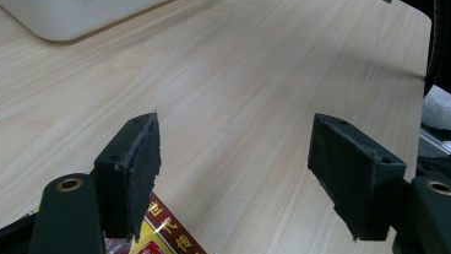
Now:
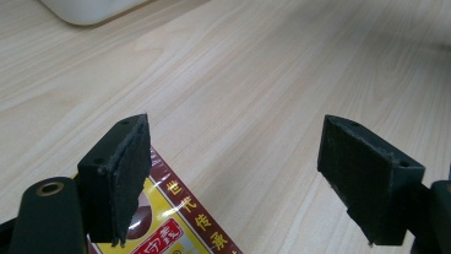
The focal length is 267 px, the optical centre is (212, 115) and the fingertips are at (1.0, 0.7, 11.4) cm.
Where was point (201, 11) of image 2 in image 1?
[180, 29]
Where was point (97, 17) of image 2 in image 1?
[74, 33]
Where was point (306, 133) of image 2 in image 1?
[283, 148]
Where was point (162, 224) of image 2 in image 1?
[142, 247]
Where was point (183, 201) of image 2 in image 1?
[163, 223]
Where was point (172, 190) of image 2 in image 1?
[152, 212]
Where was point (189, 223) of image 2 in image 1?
[169, 245]
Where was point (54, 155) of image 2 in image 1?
[28, 178]
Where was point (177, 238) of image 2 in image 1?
out of view
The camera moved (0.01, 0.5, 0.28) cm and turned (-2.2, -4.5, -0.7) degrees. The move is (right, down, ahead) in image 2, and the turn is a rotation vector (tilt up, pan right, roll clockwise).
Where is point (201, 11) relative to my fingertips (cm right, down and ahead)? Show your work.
Same point in image 1: (180, 29)
Lens distortion: small
With the camera's turn undone = (180, 29) rotated by (2.2, 4.5, 0.7) degrees = (202, 18)
Disparity in y = 18 − 11 = 7 px, too small to triangulate
Depth ≈ 25.7 cm
Right of the camera = (x − centre x) × depth ÷ focal length = (201 − 212) × 25.7 ÷ 267 = -1.1 cm
Down from the camera = (y − centre y) × depth ÷ focal length = (11 − 115) × 25.7 ÷ 267 = -10.0 cm
Offset = (right, down, depth) − fingertips = (-1.1, -10.0, 25.7) − (1.0, 0.7, 11.4) = (-2.1, -10.7, 14.3) cm
Is that point where the fingertips would close? no
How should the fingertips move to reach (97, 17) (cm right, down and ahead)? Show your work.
Same point in image 1: (74, 33)
Lens distortion: small
With the camera's turn undone = (74, 33) rotated by (2.2, 4.5, 0.7) degrees = (99, 23)
Disparity in y = 23 − 17 = 6 px, too small to triangulate
Depth ≈ 20.9 cm
Right of the camera = (x − centre x) × depth ÷ focal length = (97 − 212) × 20.9 ÷ 267 = -9.0 cm
Down from the camera = (y − centre y) × depth ÷ focal length = (17 − 115) × 20.9 ÷ 267 = -7.7 cm
Offset = (right, down, depth) − fingertips = (-9.0, -7.7, 20.9) − (1.0, 0.7, 11.4) = (-10.0, -8.4, 9.5) cm
Is that point where the fingertips would close? no
